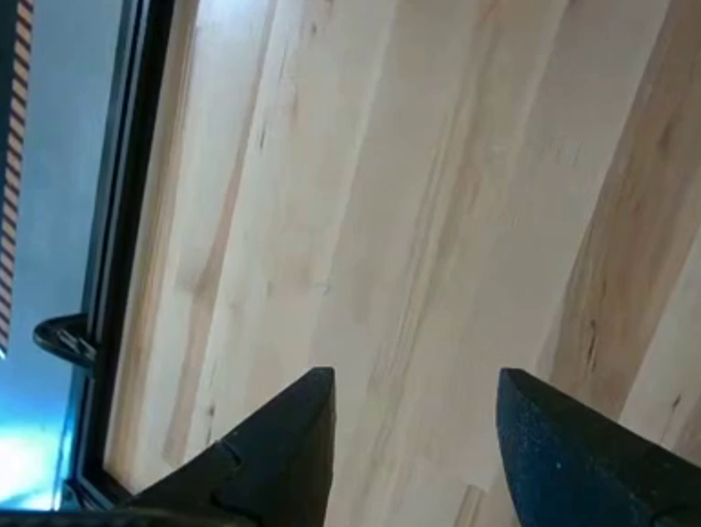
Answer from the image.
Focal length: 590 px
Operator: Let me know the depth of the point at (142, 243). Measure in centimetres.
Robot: 46.3cm, roughly.
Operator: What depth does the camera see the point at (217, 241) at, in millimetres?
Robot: Its depth is about 416mm.
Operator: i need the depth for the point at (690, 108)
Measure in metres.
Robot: 0.246m, roughly.
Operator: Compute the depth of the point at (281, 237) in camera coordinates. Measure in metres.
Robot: 0.382m from the camera.
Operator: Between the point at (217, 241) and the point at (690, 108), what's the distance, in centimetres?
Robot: They're about 29.5cm apart.
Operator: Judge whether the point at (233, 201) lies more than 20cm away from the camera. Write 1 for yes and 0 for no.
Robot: 1
